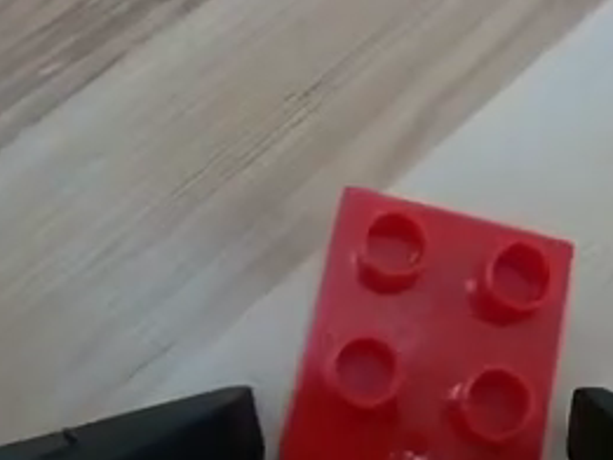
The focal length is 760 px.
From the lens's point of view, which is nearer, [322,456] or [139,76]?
[322,456]

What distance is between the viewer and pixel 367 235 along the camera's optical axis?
0.098 m

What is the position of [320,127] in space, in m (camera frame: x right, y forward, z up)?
(0.002, 0.111, 0.014)

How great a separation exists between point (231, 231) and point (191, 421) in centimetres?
3.0

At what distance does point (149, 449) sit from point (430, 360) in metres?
0.037

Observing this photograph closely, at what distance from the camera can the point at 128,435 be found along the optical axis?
0.252ft

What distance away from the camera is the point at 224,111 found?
4.37 inches

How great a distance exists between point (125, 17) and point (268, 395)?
59 millimetres

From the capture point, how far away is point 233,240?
10.6 cm

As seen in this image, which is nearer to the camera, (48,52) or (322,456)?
(322,456)

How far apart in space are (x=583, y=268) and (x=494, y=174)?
0.018 m

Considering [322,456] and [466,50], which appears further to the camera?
[466,50]

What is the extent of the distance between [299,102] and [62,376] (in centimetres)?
5.0

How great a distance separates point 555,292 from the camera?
0.096m

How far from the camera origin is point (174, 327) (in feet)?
0.335

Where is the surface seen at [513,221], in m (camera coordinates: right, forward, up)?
(0.030, 0.108, 0.001)

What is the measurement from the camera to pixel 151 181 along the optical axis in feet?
0.353

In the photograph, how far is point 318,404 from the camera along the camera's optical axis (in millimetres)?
92

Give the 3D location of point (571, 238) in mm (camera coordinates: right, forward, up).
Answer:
(38, 108, -1)

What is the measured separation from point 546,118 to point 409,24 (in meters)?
0.025

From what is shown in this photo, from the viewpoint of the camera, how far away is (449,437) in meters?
0.091
